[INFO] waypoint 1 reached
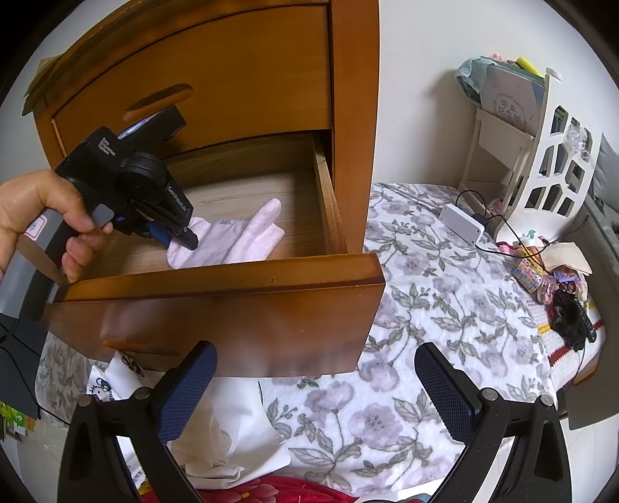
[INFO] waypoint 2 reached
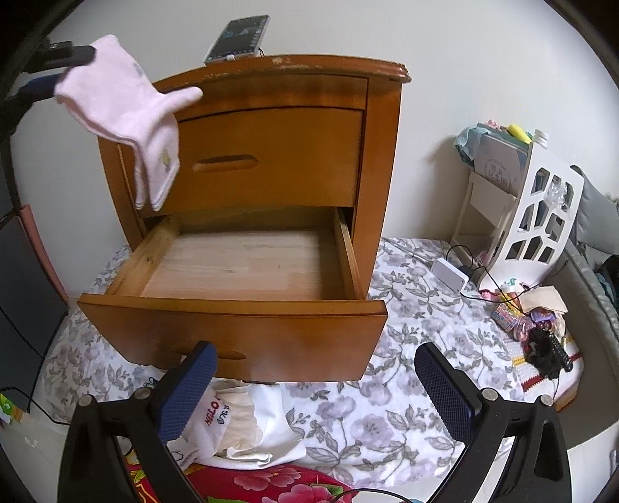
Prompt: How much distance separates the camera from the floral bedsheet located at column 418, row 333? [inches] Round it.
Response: 19

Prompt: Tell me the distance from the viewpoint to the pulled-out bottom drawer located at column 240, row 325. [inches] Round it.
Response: 8

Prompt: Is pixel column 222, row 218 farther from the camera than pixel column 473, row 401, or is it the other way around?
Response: pixel column 222, row 218

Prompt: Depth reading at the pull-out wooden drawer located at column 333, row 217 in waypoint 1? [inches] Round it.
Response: 7

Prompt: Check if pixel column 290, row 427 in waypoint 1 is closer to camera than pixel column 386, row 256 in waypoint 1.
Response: yes

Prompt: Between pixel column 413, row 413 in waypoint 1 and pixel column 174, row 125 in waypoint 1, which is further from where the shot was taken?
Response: pixel column 413, row 413 in waypoint 1

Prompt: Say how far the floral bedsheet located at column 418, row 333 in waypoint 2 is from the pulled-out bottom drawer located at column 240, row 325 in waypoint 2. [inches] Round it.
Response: 17

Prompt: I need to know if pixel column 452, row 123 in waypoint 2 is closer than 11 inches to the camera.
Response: no

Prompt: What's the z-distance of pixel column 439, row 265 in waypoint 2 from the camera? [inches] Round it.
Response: 24

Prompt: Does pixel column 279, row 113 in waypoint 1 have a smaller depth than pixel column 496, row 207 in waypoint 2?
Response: yes

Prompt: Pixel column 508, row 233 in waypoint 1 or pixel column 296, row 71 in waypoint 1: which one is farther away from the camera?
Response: pixel column 508, row 233 in waypoint 1

